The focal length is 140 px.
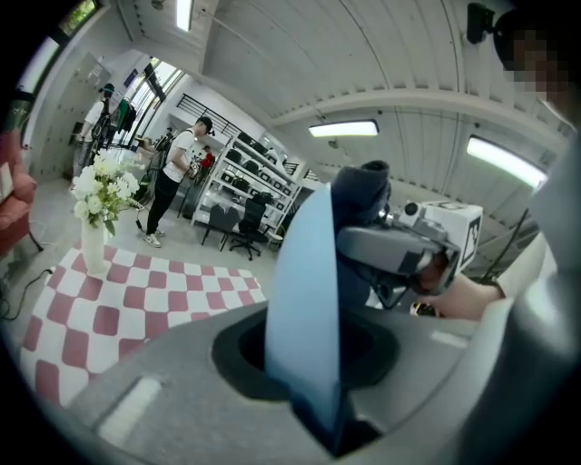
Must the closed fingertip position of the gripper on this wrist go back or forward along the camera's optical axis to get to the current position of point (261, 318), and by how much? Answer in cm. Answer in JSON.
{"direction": "back", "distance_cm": 3.5}

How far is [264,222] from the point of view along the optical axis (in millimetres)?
3024

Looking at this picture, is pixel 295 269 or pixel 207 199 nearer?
pixel 295 269

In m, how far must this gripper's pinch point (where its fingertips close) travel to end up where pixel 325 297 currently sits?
0.042

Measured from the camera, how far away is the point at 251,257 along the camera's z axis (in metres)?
2.379

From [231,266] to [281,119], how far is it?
9.869 feet

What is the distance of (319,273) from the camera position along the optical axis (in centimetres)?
7.9

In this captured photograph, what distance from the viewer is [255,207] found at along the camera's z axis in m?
2.611

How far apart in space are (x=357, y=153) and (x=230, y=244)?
126.03 inches

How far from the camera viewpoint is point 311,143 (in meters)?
3.010

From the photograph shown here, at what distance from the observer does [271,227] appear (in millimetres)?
3210

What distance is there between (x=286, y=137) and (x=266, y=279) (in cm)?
334.9

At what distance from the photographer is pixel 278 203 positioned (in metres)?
3.468

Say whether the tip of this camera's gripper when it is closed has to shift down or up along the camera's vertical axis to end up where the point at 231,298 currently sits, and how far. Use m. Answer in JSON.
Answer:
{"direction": "down", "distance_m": 0.223}

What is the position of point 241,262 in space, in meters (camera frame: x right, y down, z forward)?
(-0.946, 0.527, 2.156)

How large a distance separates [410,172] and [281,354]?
3.281m

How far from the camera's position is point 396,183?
2.673m

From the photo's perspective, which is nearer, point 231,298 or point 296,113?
point 231,298

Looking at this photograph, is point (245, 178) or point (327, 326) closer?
point (327, 326)

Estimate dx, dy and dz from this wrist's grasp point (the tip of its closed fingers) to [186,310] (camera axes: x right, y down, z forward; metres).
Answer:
(-0.357, 0.197, 0.214)

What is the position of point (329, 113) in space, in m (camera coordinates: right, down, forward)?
(0.541, -1.965, 1.863)

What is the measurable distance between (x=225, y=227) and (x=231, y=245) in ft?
2.148

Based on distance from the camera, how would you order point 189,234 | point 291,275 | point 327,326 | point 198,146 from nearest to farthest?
1. point 327,326
2. point 291,275
3. point 189,234
4. point 198,146

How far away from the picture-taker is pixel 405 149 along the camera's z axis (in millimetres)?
1745

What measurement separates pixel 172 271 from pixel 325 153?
3.700 m

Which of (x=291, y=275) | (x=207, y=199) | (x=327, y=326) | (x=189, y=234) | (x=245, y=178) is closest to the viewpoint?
(x=327, y=326)

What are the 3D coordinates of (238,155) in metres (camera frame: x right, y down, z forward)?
(-1.167, -1.470, 2.370)
